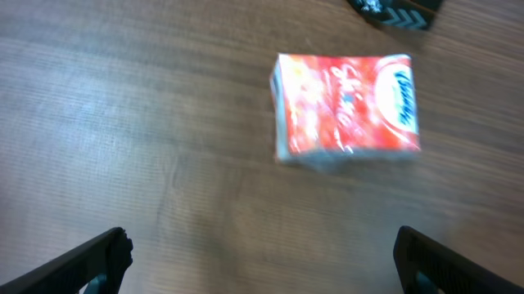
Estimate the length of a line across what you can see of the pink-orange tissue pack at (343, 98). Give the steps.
Real size ≈ 5.2 cm
Edge pixels: (340, 57), (348, 157)
Apparent size = √((348 − 340)² + (157 − 57)²) = 100 px
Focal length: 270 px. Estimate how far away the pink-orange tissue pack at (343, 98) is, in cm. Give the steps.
Depth = focal length × real size ÷ apparent size = 270 × 5.2 ÷ 100 = 14.0 cm
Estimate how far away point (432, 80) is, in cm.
17.5
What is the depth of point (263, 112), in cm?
16.0
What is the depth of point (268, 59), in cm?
16.3
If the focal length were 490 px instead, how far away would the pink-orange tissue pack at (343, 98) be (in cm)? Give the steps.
Depth = focal length × real size ÷ apparent size = 490 × 5.2 ÷ 100 = 25.5 cm
